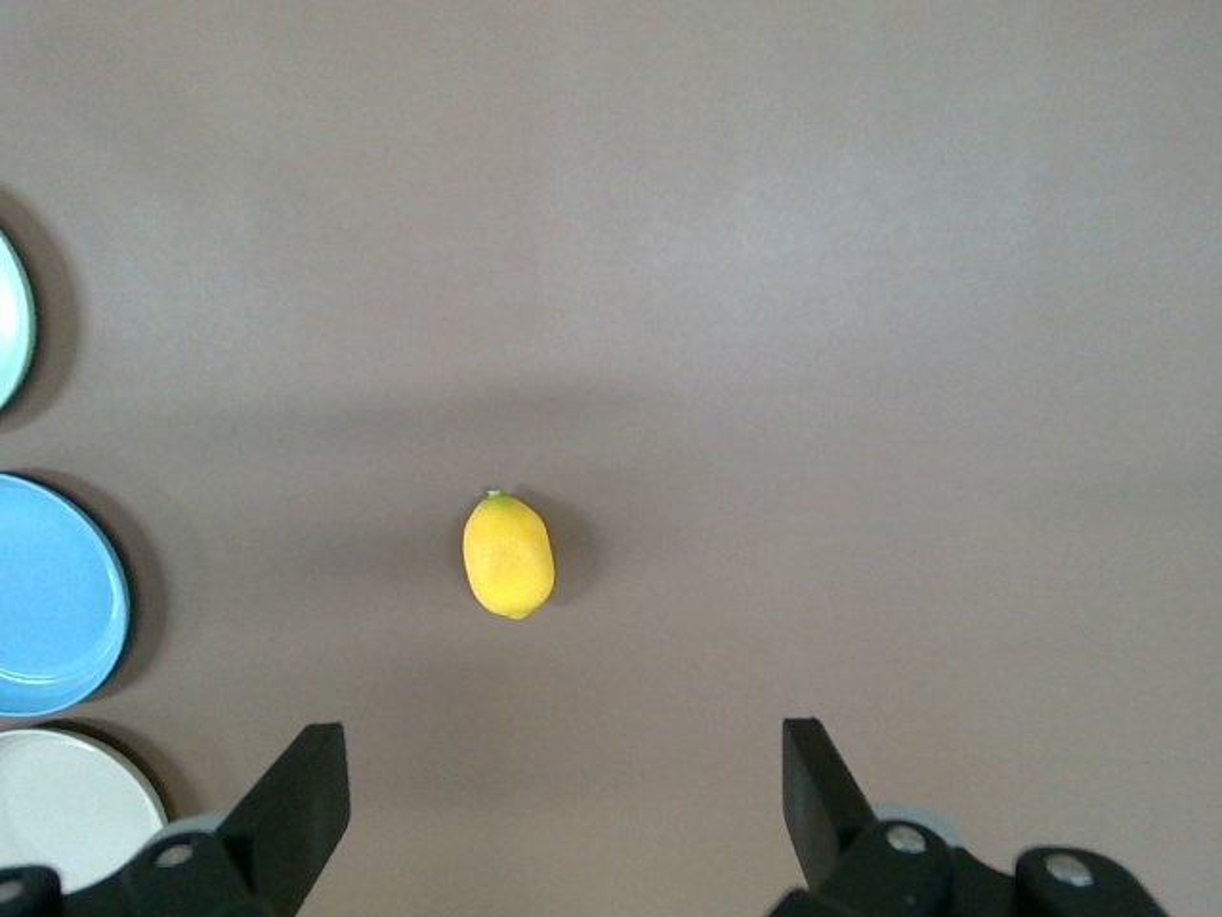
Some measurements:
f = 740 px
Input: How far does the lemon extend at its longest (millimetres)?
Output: 84 millimetres.
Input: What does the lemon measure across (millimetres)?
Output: 59 millimetres.
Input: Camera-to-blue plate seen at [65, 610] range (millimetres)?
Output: 578 millimetres.
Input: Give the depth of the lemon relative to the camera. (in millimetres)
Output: 502 millimetres.
